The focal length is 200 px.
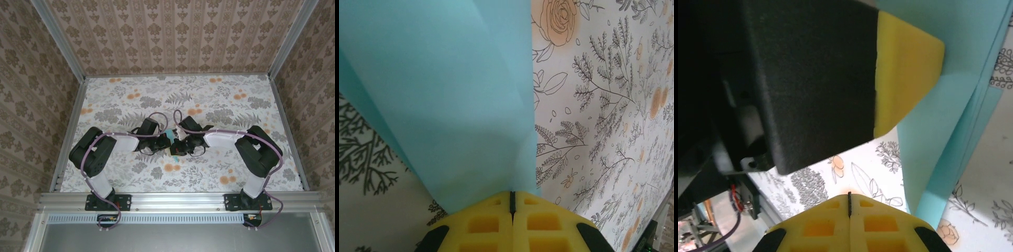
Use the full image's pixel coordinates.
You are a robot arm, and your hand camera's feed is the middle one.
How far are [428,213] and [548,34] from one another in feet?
0.287

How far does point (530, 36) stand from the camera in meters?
0.084

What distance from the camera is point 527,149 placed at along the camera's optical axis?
0.095 m

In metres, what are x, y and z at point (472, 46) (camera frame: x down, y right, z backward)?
(-0.025, -0.011, -0.065)

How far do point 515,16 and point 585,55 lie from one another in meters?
0.058

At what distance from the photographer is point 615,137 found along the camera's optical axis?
6.92 inches

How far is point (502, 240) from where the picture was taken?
2.22 inches

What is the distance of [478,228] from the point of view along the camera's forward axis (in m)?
0.073

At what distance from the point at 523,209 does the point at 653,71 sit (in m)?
0.223

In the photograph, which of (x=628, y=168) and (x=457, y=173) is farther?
(x=628, y=168)

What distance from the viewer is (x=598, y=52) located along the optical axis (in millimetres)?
126

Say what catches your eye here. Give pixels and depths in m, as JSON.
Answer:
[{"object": "turquoise paper sheet", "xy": [454, 94], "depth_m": 0.064}]

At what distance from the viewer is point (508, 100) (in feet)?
0.263

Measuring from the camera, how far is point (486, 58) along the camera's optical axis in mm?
69

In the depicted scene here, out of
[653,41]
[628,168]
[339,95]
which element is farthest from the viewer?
[628,168]

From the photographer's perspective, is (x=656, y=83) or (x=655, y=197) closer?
(x=656, y=83)

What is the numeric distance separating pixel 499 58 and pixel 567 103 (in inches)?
2.18

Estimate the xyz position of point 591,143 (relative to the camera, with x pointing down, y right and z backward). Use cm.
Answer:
(1.3, 6.0, -14.6)
